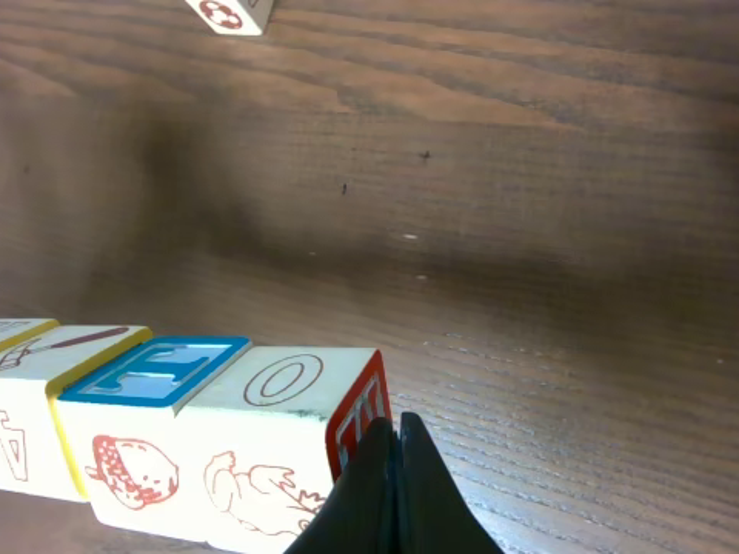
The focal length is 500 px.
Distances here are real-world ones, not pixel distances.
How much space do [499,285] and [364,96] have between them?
109 mm

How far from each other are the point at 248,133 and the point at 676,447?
0.738 feet

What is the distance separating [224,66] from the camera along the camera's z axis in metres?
0.265

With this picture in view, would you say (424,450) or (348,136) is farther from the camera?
(348,136)

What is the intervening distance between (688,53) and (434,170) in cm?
10.6

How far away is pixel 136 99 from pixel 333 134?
0.129 metres

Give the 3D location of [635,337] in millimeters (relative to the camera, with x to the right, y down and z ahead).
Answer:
(94, 22, 174)

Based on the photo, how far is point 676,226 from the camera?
0.176 m

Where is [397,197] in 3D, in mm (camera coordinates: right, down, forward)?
(13, -34, 216)

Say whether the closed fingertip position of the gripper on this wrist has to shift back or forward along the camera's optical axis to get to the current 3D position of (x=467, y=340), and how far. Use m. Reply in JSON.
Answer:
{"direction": "forward", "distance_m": 0.099}

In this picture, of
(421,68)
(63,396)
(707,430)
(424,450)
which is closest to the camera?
(424,450)

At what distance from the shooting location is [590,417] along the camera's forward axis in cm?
17.4

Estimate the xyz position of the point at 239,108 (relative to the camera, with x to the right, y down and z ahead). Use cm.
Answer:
(-6.6, -8.6, 25.5)

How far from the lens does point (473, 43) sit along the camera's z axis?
218 mm

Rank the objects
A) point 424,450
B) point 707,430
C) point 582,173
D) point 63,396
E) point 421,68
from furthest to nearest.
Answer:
1. point 421,68
2. point 582,173
3. point 707,430
4. point 63,396
5. point 424,450

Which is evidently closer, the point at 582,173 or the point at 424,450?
the point at 424,450

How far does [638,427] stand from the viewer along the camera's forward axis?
16.8 centimetres

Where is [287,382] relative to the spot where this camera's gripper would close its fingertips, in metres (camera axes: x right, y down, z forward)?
(-0.018, -0.014, 0.005)

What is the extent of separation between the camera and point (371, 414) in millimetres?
104

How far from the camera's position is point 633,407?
17.0 centimetres

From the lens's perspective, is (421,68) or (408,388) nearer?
(408,388)

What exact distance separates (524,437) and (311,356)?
0.106 meters

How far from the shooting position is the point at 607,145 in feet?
0.623

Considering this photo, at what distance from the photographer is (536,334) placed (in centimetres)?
18.5

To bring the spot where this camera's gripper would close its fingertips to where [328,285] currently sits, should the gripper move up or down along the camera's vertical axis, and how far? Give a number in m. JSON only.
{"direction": "up", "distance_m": 0.031}

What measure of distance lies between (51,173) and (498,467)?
29.0 cm

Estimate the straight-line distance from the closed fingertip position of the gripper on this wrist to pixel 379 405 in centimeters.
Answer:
1.5
